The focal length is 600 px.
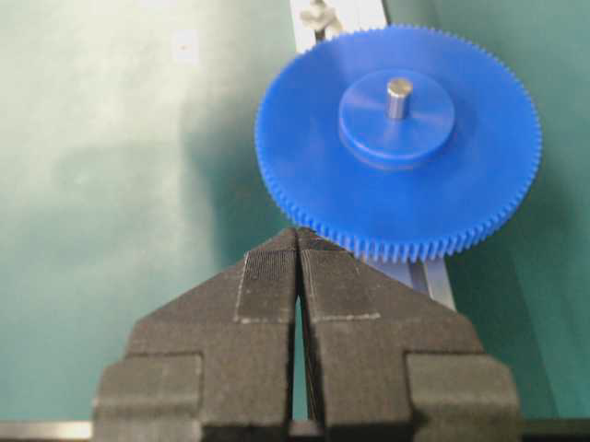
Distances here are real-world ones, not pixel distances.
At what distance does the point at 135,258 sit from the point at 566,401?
244mm

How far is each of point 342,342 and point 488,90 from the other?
27.8 centimetres

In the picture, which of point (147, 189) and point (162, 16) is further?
point (162, 16)

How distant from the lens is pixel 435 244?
0.289 meters

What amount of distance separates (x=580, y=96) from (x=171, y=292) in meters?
0.288

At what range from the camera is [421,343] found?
0.279 feet

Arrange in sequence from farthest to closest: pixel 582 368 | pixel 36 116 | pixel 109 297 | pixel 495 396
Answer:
pixel 36 116 → pixel 109 297 → pixel 582 368 → pixel 495 396

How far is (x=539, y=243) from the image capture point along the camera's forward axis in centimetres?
33.9

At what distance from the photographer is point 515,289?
326mm

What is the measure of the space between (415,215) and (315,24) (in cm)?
17.3

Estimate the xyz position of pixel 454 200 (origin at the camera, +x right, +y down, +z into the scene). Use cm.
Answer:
(8.1, -1.5, 30.0)

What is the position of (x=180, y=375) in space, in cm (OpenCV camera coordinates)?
(-1.5, 1.9, 8.0)

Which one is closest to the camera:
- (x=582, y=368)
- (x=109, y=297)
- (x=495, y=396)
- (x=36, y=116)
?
(x=495, y=396)

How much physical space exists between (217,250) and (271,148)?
0.071 metres

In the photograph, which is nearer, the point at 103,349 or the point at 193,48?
the point at 103,349

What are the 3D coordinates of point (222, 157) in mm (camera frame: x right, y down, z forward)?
(-44, -46, 384)

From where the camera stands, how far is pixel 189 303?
101 mm

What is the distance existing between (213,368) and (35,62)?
16.66 inches

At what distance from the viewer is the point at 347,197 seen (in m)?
0.305

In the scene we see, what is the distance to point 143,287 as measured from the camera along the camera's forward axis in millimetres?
342

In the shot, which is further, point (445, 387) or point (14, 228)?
point (14, 228)

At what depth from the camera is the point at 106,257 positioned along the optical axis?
35.4 centimetres

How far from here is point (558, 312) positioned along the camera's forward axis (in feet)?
1.045
